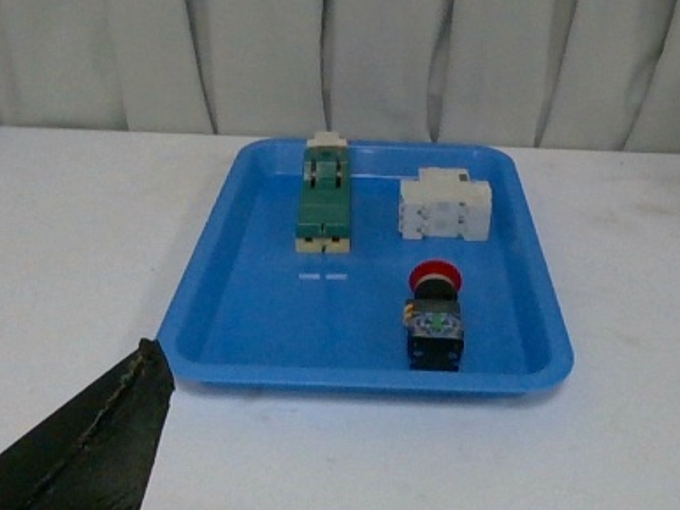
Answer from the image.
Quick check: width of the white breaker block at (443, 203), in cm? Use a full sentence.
The real width of the white breaker block at (443, 203) is roughly 7.5 centimeters.

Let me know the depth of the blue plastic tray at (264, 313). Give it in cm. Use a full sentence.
The estimated depth of the blue plastic tray at (264, 313) from the camera is 51.7 centimeters.

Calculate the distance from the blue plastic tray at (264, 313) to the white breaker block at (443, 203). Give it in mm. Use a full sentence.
The distance separating the blue plastic tray at (264, 313) and the white breaker block at (443, 203) is roughly 176 millimeters.

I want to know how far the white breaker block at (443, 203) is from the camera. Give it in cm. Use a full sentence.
The depth of the white breaker block at (443, 203) is 59.0 centimeters.

